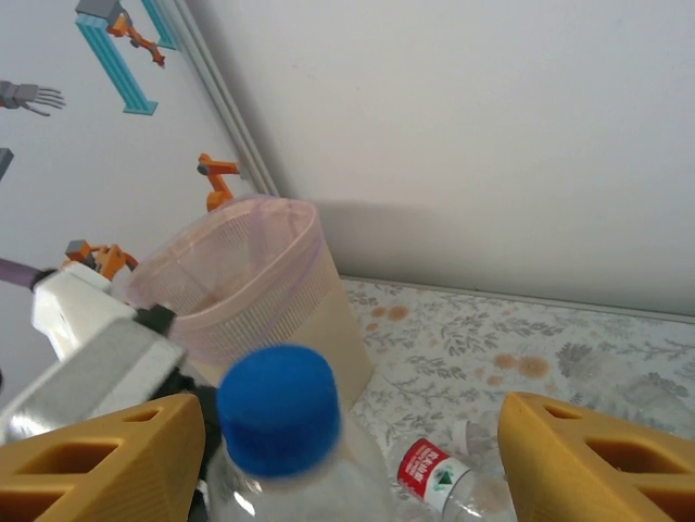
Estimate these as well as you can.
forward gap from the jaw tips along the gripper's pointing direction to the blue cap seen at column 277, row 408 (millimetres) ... 5
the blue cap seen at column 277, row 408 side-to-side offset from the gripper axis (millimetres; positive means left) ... 17
